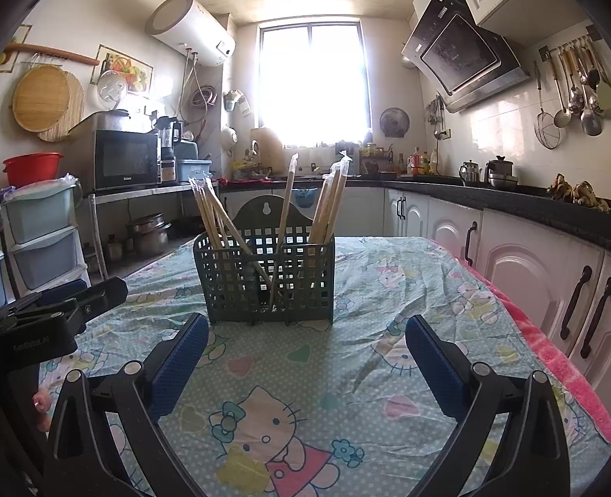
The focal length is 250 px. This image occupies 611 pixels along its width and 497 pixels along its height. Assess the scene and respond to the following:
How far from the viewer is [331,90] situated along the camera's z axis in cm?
208.6

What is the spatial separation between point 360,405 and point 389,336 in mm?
110

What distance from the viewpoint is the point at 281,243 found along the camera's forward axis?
31.0 cm

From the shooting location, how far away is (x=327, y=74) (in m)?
2.04

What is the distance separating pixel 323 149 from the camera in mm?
2176

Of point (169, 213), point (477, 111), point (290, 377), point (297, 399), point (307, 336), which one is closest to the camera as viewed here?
point (297, 399)

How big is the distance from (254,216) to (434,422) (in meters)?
0.33

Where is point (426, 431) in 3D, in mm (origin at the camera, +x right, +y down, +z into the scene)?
(96, 146, 136)

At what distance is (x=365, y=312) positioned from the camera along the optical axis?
328mm

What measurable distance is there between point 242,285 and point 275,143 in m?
2.14

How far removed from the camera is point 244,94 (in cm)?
207.7

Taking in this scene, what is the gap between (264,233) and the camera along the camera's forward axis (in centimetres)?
35.3

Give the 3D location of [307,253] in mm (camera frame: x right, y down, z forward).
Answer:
(2, 5, 290)

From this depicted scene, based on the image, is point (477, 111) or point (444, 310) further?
point (477, 111)

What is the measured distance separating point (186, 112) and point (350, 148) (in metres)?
1.55

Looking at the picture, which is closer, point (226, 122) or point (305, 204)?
point (305, 204)

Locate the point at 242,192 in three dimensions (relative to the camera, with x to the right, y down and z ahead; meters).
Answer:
(-0.483, -0.426, 1.787)

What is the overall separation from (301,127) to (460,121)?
58.24 inches

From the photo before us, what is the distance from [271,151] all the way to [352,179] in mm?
827

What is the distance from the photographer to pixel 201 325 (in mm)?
102

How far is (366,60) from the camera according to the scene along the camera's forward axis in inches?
74.38

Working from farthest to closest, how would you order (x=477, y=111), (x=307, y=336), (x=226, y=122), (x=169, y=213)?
(x=226, y=122) > (x=169, y=213) > (x=477, y=111) > (x=307, y=336)

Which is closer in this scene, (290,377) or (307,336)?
(290,377)
